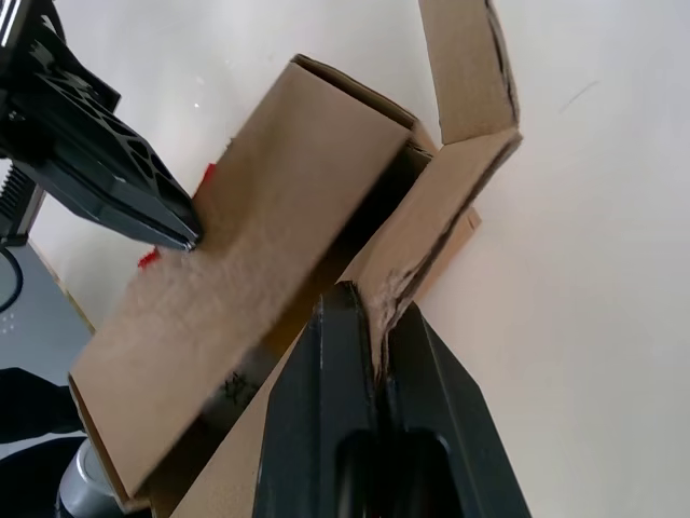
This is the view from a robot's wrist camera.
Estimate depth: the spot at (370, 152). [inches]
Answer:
4.5 inches from the camera.
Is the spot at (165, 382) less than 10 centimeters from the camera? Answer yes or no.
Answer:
No.
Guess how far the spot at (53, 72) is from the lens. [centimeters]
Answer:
About 14.2 centimeters.
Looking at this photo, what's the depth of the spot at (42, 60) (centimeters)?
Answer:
Depth: 13.8 centimeters.
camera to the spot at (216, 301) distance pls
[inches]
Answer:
It's 5.1 inches away.
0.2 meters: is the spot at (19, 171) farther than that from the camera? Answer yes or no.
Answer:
No.
